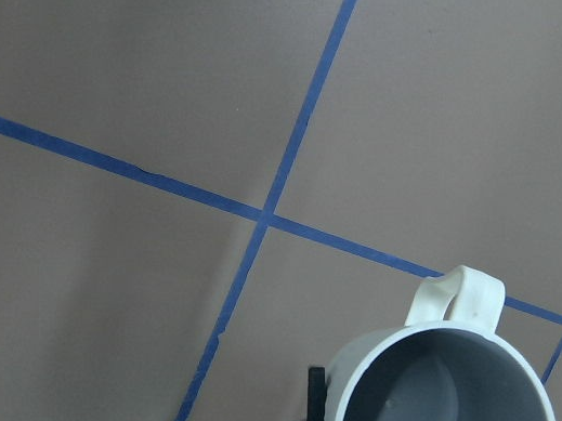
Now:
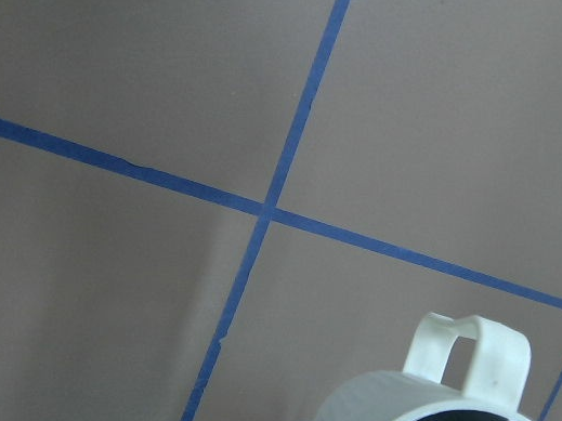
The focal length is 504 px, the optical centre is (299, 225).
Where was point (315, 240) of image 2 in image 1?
[309, 246]
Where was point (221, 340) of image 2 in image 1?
[219, 335]
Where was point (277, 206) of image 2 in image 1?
[275, 213]
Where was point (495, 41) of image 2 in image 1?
[479, 67]
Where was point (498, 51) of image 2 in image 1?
[482, 76]
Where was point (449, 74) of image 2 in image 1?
[436, 96]
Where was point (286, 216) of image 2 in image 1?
[283, 223]
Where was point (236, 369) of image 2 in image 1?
[233, 363]
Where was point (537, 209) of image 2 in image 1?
[518, 222]
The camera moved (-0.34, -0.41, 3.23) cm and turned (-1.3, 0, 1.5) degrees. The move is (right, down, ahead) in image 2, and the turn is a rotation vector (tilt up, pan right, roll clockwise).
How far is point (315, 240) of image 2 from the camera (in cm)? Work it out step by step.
Same point in image 1: (309, 246)
Lens distortion: small
With the camera's turn undone = (309, 246) rotated by (1.3, 0, -1.5) degrees = (309, 234)
Disparity in x = 309 − 315 = -6 px, too small to triangulate
Depth by eye ≈ 38.2 cm
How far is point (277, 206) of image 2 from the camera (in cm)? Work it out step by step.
Same point in image 1: (275, 213)
Lens distortion: small
With the camera's turn undone = (275, 213) rotated by (1.3, 0, -1.5) degrees = (275, 202)
Disparity in y = 202 − 206 = -4 px, too small to triangulate
Depth by eye ≈ 36.2 cm
